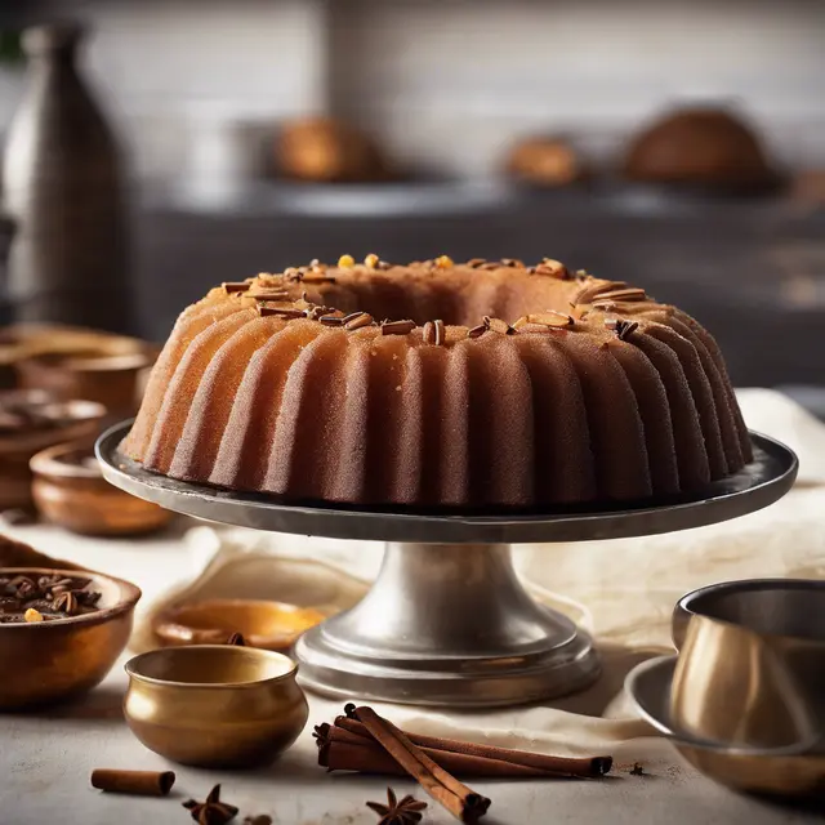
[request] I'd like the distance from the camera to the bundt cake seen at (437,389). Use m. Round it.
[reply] Its depth is about 0.95 metres.
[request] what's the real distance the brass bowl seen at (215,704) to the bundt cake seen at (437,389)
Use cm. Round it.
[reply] Around 15 centimetres.
